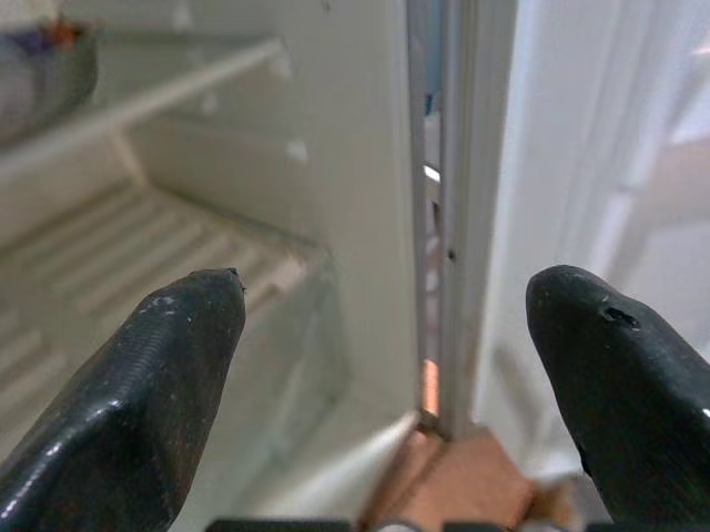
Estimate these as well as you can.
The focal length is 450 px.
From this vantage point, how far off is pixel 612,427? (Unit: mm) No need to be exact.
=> ~73 mm.
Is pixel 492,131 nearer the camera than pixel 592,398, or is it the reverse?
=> Pixel 592,398.
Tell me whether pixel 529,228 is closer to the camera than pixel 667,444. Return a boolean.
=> False
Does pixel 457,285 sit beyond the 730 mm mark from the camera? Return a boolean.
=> False
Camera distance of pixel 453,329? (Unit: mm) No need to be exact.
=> ~428 mm.
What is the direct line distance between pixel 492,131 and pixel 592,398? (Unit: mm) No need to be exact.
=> ~246 mm.
